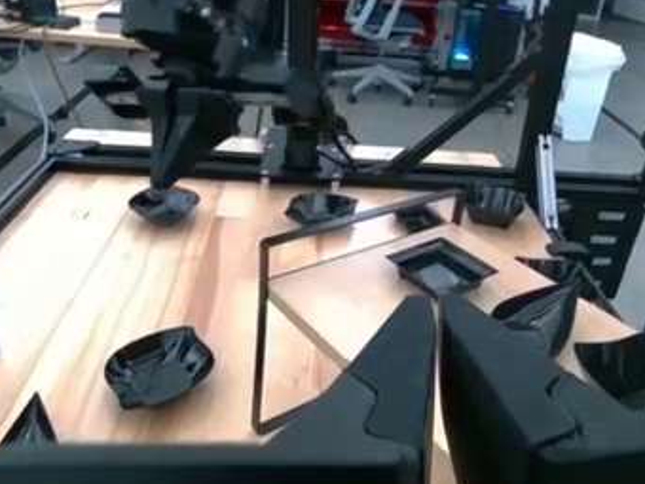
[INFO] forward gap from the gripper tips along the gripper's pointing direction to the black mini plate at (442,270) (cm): 33
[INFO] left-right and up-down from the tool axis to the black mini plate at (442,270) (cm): right 3, then down 14
